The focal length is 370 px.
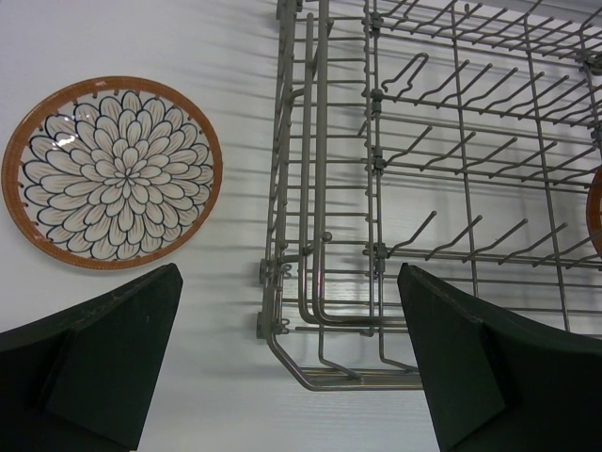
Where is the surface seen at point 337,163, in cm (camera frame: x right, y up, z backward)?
(3.8, 7.3, -42.6)

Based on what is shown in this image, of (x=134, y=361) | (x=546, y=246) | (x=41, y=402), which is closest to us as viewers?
(x=41, y=402)

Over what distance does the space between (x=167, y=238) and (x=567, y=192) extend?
0.499 meters

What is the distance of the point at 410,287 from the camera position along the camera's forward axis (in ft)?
0.438

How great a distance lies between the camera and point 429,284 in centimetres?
11.4

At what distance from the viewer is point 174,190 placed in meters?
0.395

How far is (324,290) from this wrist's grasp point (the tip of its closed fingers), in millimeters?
243

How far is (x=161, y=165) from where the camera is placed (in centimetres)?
40.1

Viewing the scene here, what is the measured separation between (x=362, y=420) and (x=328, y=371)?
0.485 feet

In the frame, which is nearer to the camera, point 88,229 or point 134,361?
point 134,361

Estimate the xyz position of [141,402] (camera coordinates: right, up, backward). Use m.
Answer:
(-0.050, -0.054, -0.113)

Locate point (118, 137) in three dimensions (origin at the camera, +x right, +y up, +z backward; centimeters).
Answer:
(-20.3, 9.8, -39.9)

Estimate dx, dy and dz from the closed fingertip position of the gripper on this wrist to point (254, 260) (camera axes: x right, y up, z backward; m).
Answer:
(-0.047, -0.017, -0.244)

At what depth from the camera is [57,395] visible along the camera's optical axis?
7.4 cm

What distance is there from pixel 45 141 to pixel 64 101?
4.7cm

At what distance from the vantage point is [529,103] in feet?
1.580

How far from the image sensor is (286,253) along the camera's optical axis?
39.3 cm

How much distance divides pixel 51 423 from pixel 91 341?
0.018 metres

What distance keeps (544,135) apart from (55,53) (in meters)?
0.611

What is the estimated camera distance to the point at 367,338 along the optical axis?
1.283ft

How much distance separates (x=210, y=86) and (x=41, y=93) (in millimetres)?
181

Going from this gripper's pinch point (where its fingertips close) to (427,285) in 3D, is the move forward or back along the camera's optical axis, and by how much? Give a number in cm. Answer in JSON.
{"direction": "back", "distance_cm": 3.4}

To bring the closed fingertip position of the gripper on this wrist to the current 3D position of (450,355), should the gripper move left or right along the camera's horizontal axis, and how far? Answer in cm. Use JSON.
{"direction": "right", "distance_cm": 4.6}

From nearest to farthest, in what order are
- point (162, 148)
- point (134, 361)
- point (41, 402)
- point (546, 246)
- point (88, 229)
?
point (41, 402) → point (134, 361) → point (88, 229) → point (162, 148) → point (546, 246)

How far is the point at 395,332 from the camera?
1.289 ft

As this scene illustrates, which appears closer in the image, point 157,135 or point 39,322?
point 39,322
